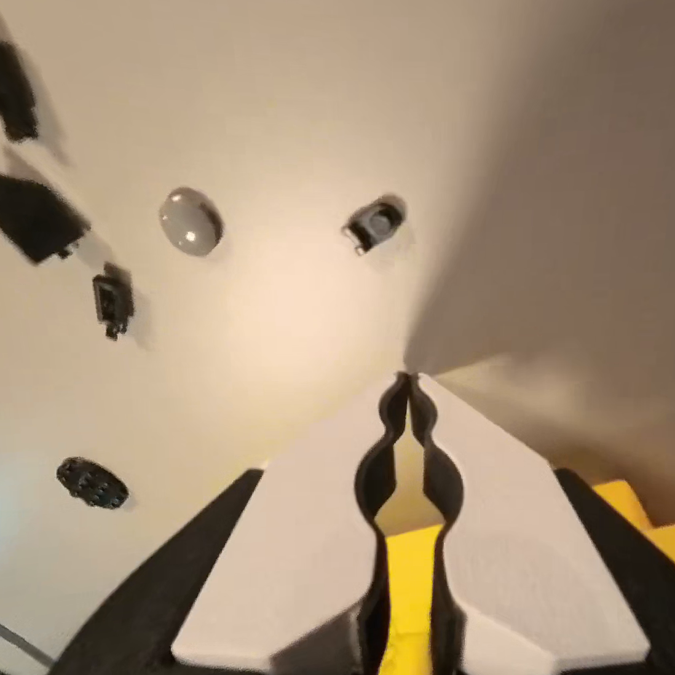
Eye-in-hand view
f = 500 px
[INFO] closest to lens, the grey dome located at (189, 222) or the pale table located at (464, 94): The pale table.
[INFO] depth reading for point (444, 626): 0.069 m.
[INFO] distance camera to point (619, 537): 0.070 m.
[INFO] distant one of point (209, 107), point (335, 540): Point (209, 107).
[INFO] sensor-to-point (205, 297) distance: 0.165 m.
